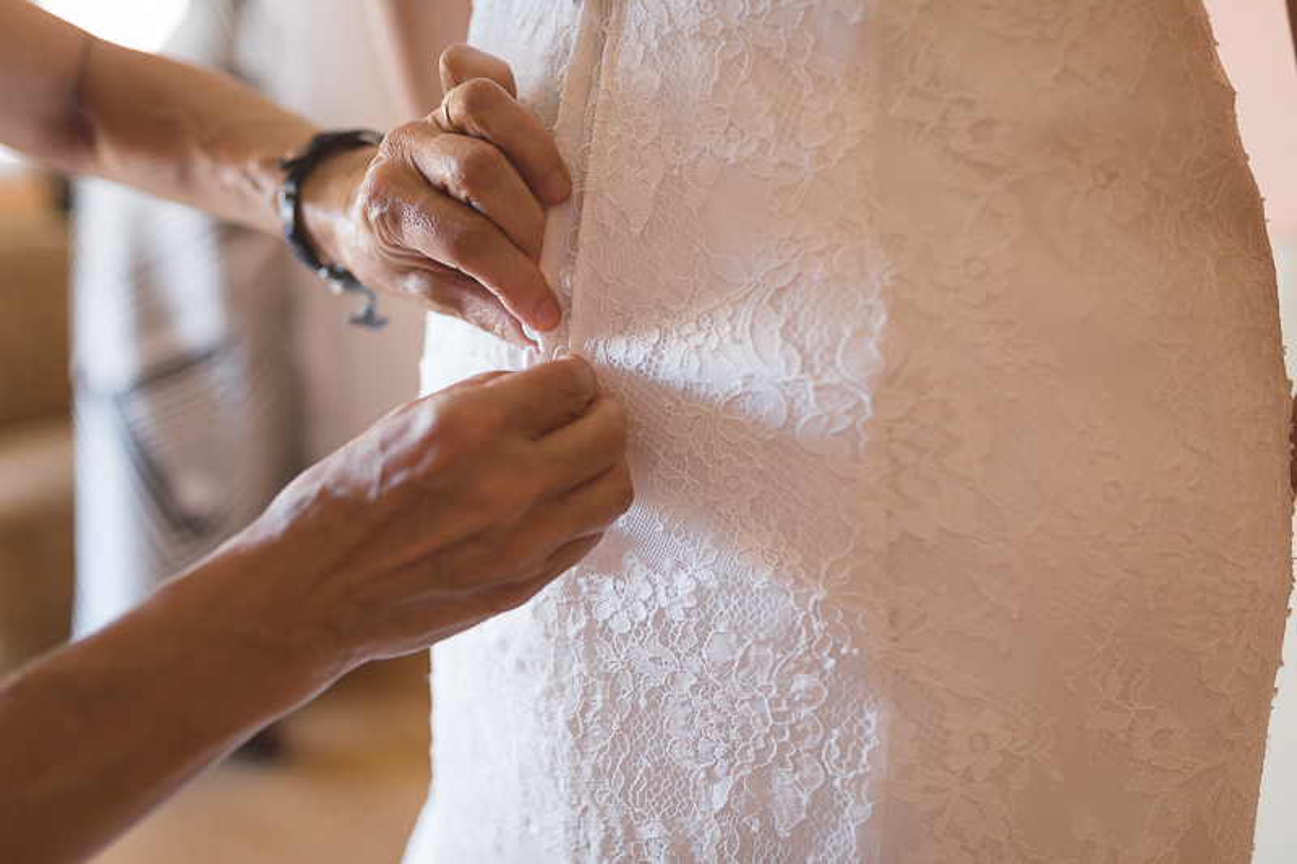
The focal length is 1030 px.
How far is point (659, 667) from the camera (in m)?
0.267
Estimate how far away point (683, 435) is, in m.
0.258
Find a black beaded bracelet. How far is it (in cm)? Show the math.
Location: (297, 230)
Endpoints: (310, 140), (347, 321)
Apparent size = sqrt((347 - 310)**2 + (321 - 140)**2) = 185 px
True size ~ 6.3 cm
Distance from the camera = focal length * true size / apparent size = 1030 * 6.3 / 185 = 35.1 cm
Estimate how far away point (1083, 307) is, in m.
0.245
